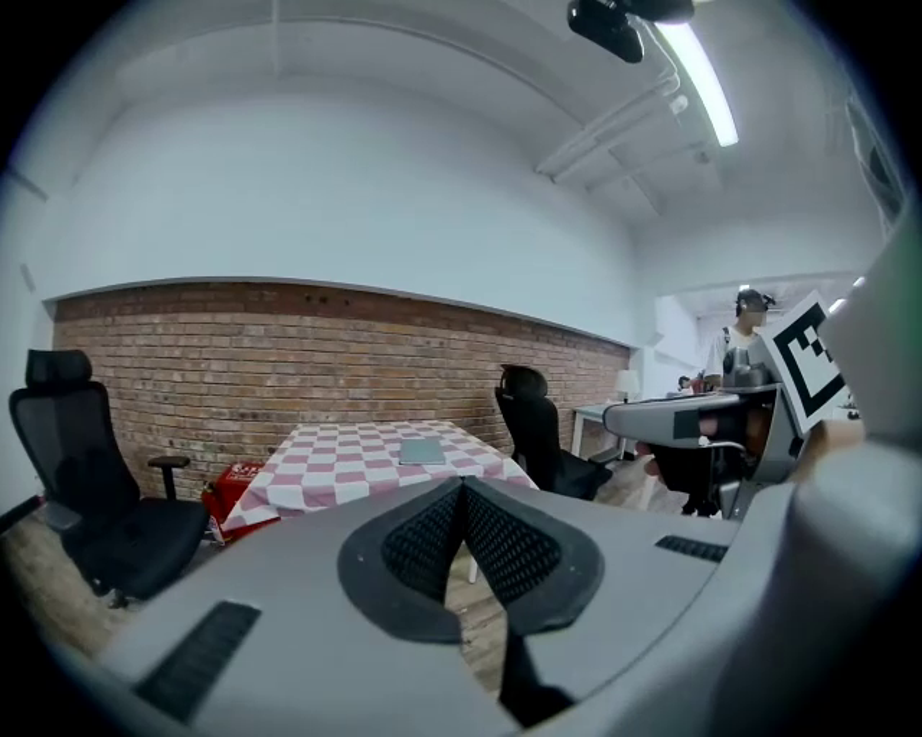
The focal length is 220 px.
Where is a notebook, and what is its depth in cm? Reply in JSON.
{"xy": [425, 449], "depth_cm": 77.8}
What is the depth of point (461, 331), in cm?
130.6
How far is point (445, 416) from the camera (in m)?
1.276
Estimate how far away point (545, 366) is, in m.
1.644
